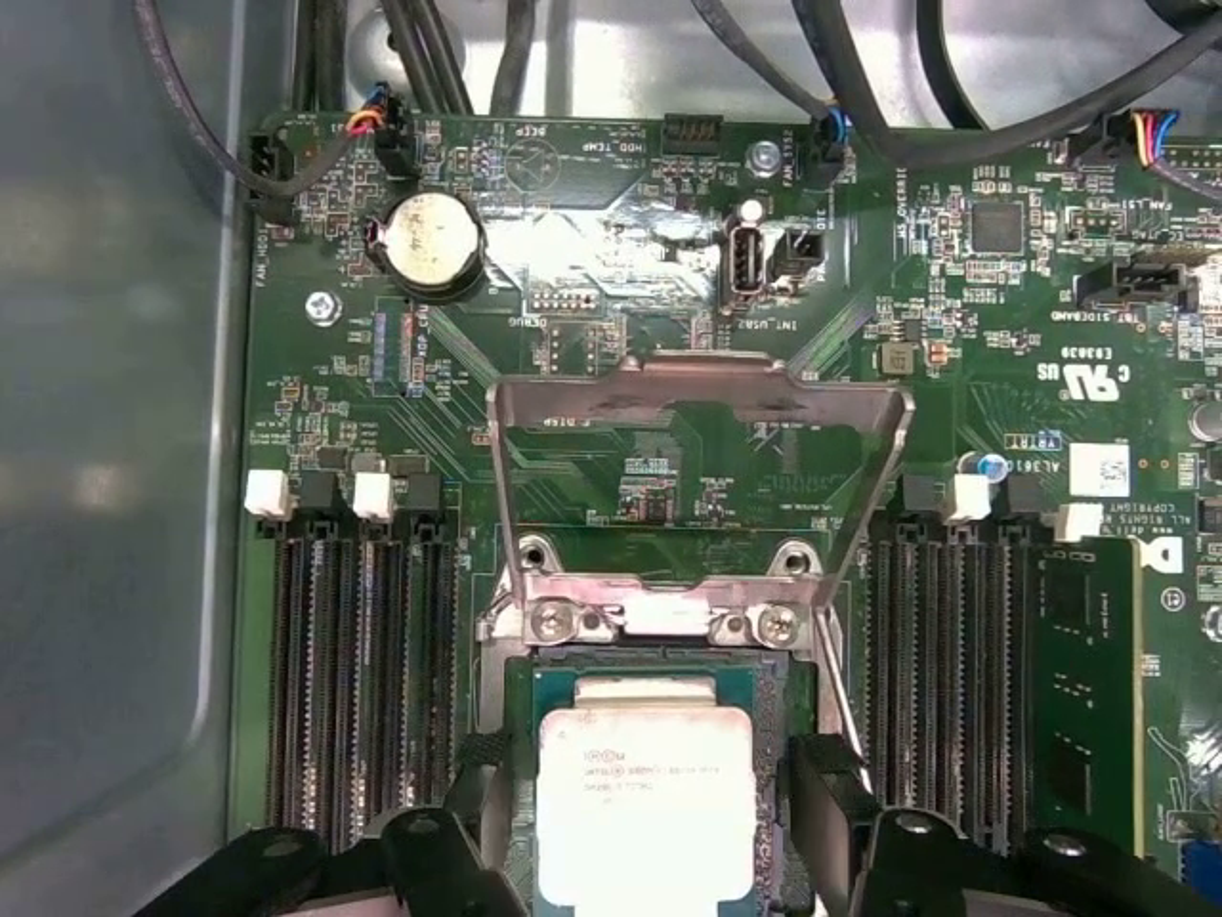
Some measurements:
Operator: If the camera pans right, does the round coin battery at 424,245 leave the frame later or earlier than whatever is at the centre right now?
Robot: earlier
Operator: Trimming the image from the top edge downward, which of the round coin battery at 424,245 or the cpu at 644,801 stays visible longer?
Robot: the cpu
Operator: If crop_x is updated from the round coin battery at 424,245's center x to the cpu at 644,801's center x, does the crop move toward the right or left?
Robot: right
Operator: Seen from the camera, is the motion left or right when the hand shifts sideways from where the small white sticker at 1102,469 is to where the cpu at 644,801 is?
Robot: left
